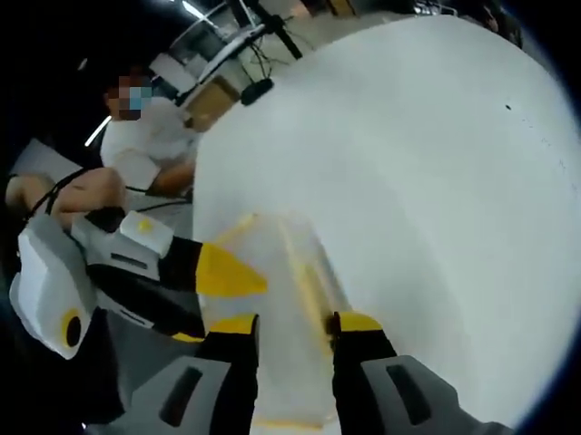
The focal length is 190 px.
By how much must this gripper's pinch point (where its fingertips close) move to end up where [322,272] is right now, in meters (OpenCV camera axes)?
(0.018, -0.005, 0.066)

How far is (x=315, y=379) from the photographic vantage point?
0.505 ft

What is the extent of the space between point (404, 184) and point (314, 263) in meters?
0.13

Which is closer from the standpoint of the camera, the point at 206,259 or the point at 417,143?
the point at 206,259

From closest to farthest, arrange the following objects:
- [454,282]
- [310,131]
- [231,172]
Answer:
[454,282], [310,131], [231,172]

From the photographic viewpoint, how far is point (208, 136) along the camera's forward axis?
492 millimetres

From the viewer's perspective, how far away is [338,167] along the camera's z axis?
22.5cm

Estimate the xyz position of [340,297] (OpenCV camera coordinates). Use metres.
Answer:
(0.046, 0.072, 0.175)

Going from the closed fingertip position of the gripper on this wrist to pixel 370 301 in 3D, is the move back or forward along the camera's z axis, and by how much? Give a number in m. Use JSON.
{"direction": "forward", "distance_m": 0.032}

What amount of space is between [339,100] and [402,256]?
0.858 ft

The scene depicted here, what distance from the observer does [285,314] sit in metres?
0.20

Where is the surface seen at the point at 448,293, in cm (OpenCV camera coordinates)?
(13.7, 6.2, 12.3)

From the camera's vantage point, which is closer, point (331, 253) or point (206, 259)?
point (206, 259)

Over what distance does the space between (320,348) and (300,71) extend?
551 millimetres

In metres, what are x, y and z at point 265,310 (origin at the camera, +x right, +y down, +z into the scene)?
(-0.034, 0.104, 0.212)

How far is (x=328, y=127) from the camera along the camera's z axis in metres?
0.26

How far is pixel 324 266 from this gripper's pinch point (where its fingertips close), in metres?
0.07

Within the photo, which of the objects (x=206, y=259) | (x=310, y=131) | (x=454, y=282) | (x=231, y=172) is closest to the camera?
(x=206, y=259)

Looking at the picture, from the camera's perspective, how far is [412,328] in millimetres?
130

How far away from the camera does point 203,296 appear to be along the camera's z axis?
0.890ft

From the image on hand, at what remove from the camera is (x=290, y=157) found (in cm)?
27.3

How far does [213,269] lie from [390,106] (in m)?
0.29

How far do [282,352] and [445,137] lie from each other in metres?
0.32

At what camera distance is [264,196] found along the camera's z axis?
0.27 meters

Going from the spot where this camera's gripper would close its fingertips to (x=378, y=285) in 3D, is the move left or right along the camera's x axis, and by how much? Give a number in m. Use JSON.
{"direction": "right", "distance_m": 0.067}

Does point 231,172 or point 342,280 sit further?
point 231,172

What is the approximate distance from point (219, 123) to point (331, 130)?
0.40m
